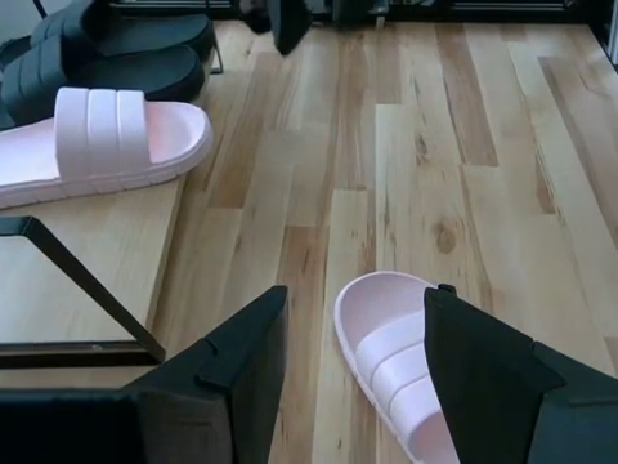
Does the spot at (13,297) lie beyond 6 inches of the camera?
yes
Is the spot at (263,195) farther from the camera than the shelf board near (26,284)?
yes
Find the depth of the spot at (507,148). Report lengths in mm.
456 millimeters
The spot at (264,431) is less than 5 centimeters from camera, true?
no
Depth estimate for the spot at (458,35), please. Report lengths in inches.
23.7 inches
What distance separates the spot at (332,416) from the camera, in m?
0.295 meters
